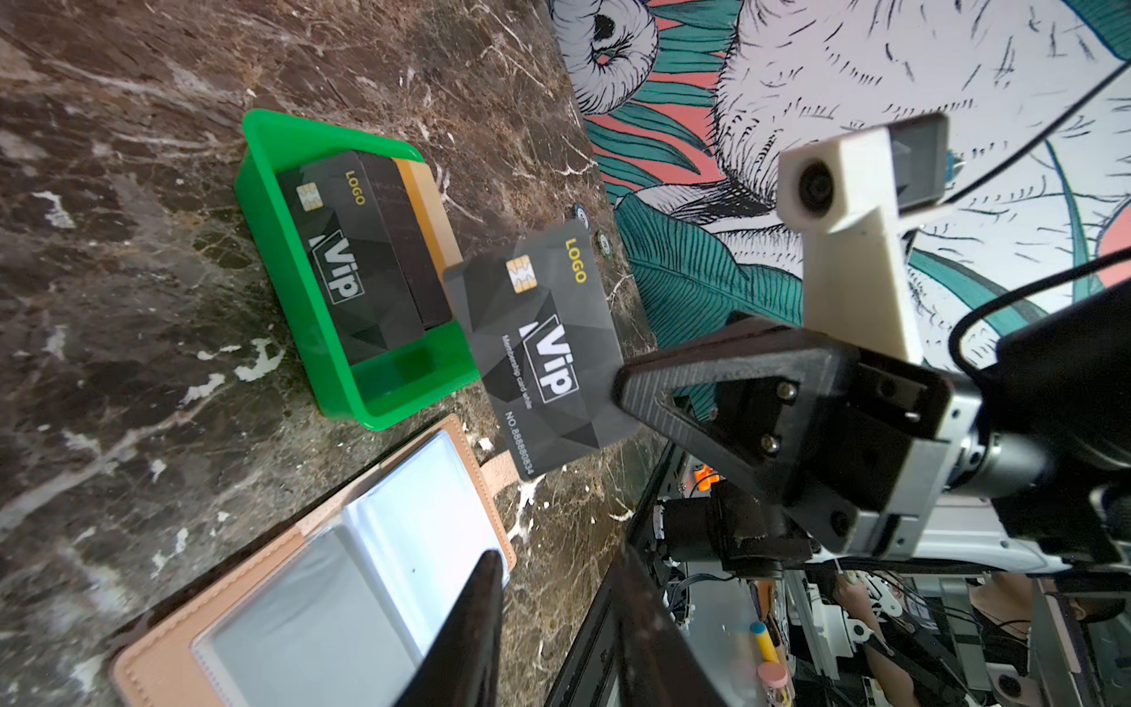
1. What's the black VIP card located at (524, 293)'s width? [meters] Round it. Just the number.
0.05
2. What's the real length of the black VIP card located at (524, 293), longest dimension? [meters] Round it. Just the number.
0.08
3. Which sits closer to the camera, the black VIP card located at (524, 293) or the green tray, in this frame?
black VIP card
